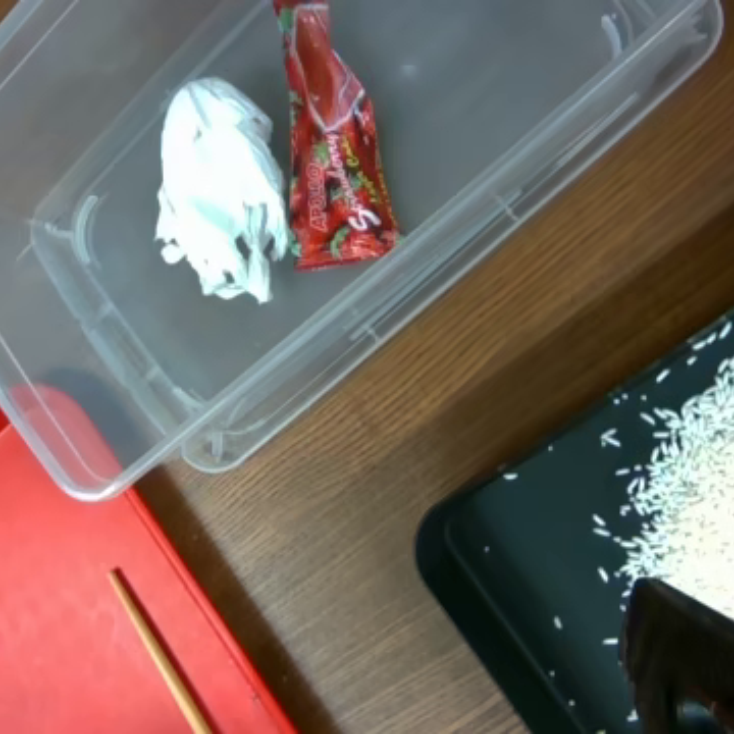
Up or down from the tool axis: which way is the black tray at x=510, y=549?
down

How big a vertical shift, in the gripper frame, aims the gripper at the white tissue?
0.8 inches up

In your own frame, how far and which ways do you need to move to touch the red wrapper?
0.7 inches to the right, 0.1 inches up and 9.4 inches forward

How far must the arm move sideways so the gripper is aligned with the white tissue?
1.6 inches to the left

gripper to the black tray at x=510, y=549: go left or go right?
right

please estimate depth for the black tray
12.0 inches

